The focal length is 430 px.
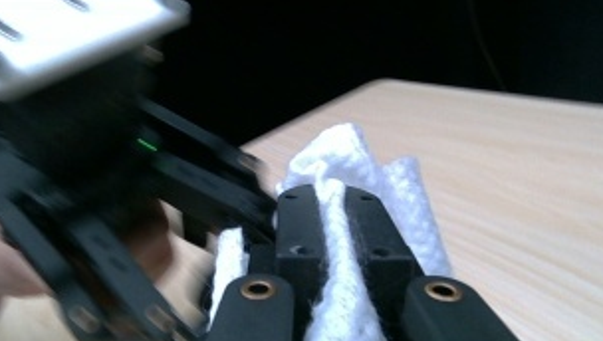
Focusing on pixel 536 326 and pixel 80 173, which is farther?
pixel 536 326

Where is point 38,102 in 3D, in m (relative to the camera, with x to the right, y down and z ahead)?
(-0.072, -0.019, 0.116)

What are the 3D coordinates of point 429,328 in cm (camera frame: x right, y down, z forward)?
(1.8, 2.2, 6.0)

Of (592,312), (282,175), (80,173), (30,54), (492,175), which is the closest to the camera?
(30,54)

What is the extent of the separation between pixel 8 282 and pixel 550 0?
148.6cm

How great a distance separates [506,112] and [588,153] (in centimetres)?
11.7

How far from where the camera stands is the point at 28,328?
13.58 inches

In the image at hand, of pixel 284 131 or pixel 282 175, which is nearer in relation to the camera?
pixel 282 175

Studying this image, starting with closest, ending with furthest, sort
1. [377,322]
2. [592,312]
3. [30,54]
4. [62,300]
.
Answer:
[377,322], [30,54], [62,300], [592,312]

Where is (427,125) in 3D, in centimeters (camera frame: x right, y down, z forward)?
(14.2, -5.0, 49.7)

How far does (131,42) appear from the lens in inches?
4.74

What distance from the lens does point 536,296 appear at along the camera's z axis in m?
0.260

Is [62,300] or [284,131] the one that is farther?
[284,131]

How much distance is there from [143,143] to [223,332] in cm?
12.0

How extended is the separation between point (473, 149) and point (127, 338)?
0.376 meters

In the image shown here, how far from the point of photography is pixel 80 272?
13.8cm

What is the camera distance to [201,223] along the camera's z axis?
17.8 cm

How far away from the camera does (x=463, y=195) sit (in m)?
0.367

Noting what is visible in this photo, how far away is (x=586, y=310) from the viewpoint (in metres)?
0.245

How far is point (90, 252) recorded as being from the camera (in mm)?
136

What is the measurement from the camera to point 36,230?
136 millimetres

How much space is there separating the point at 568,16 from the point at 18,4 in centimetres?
149.8

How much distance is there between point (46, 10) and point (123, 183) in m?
0.063
